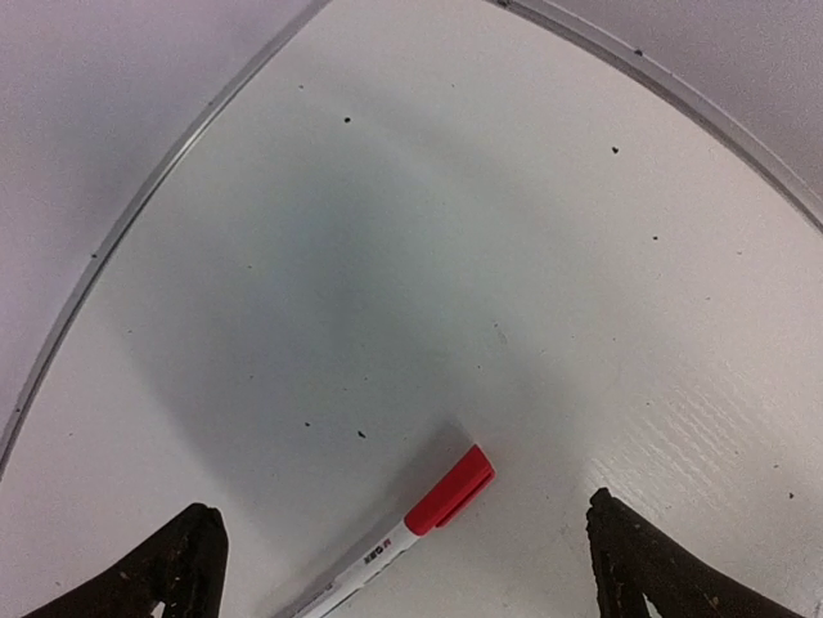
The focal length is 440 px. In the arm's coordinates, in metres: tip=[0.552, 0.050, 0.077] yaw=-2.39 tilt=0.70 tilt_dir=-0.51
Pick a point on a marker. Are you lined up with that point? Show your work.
Marker: pixel (472, 473)
Going straight down, the gripper lands at: (452, 480)
Gap right in the image ≈ 0.008 m
Gap up in the image ≈ 0.002 m
Image right, in the arm's axes = (cos(yaw), sin(yaw)) = (cos(-2.39), sin(-2.39)) = (-0.731, -0.683)
Image up, in the arm's axes = (-sin(yaw), cos(yaw)) = (0.683, -0.731)
Move = gap right × image right + gap up × image up = 0.008 × (-0.731, -0.683) + 0.002 × (0.683, -0.731) = (-0.004, -0.007) m
Goal = tip + move = (0.552, 0.050) + (-0.004, -0.007) = (0.548, 0.043) m
Distance to move = √((-0.004)² + (-0.007)²) = 0.008 m
Lined up (within 0.02 m)? 0.008 < 0.02, so yes
